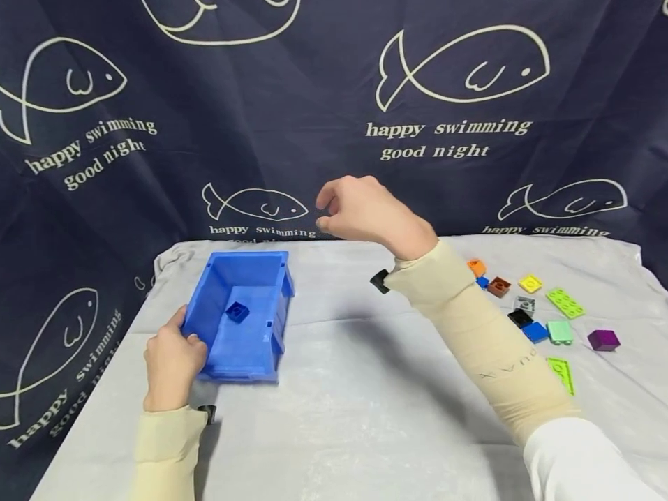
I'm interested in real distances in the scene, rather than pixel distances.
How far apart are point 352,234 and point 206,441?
0.434m

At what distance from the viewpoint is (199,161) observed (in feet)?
2.112

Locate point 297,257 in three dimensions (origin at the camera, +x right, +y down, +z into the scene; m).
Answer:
(-0.083, 0.017, 0.740)

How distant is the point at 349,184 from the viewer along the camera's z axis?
36.7 centimetres

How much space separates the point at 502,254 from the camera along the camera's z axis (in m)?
0.693

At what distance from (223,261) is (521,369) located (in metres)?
0.532

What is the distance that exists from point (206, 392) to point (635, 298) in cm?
79.3

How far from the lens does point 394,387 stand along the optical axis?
21.32 inches

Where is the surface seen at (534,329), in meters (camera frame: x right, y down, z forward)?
(0.356, 0.155, 0.578)

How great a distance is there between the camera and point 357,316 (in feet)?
2.063

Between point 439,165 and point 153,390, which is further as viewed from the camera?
point 439,165

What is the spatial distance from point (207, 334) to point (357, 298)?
0.946 ft

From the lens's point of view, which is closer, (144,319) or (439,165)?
(439,165)

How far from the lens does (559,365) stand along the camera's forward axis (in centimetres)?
53.3

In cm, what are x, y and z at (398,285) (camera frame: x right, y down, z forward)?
(6.9, 4.1, 35.2)

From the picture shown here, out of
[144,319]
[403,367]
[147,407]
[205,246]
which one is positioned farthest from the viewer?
[205,246]

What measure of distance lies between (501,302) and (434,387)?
0.773 ft

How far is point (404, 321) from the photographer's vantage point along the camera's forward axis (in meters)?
0.608

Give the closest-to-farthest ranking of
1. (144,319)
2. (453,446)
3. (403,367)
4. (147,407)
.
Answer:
(147,407), (453,446), (403,367), (144,319)

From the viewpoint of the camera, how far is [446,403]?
0.513 metres

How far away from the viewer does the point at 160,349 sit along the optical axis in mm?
456

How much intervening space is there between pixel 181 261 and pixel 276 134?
426mm

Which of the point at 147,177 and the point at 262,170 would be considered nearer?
the point at 262,170
